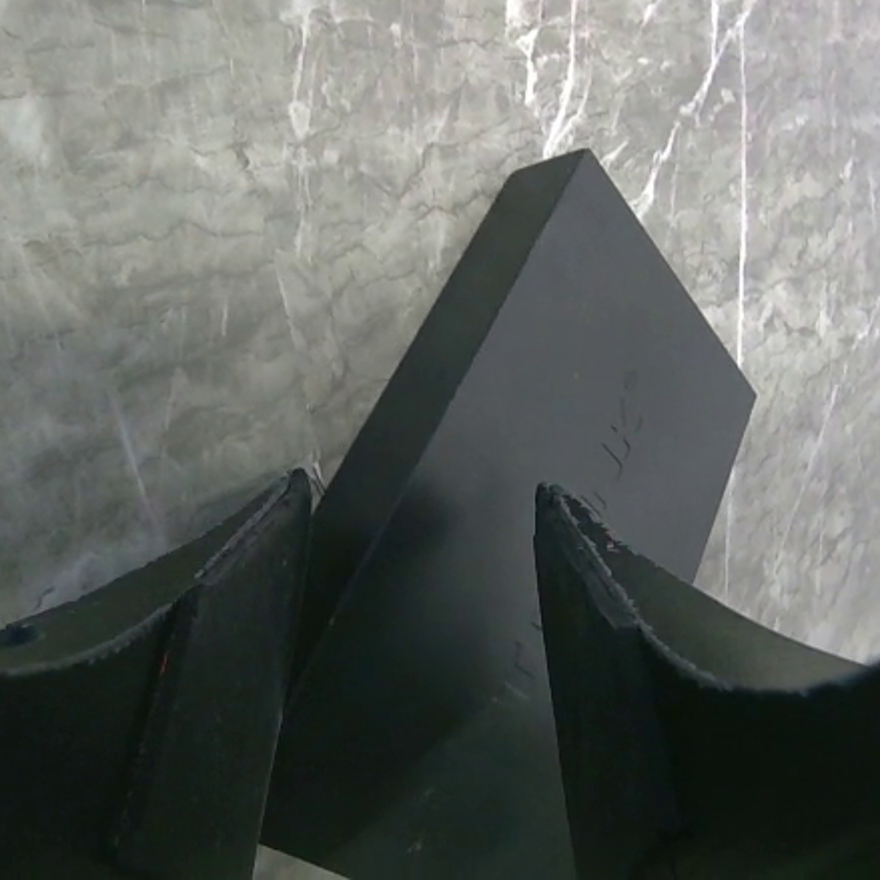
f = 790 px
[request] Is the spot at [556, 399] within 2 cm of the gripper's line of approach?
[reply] No
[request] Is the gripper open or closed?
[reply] The gripper is open, with a wide gap between its two fingers.
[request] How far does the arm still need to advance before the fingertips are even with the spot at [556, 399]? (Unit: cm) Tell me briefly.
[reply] Roughly 3.3 cm ahead of the tips.
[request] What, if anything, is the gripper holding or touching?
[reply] A flat black block is between its fingers, but it's unclear whether they are gripping it.
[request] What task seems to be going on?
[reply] Picking up or placing a dark block
